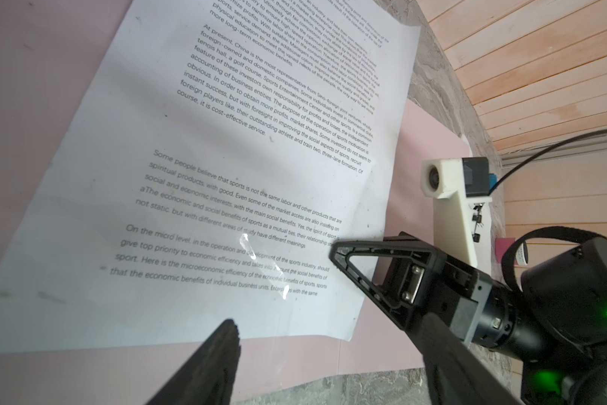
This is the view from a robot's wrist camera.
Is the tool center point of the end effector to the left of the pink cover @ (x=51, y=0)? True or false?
false
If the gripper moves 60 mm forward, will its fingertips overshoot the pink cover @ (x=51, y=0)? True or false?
false
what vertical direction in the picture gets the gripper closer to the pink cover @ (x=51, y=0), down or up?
up
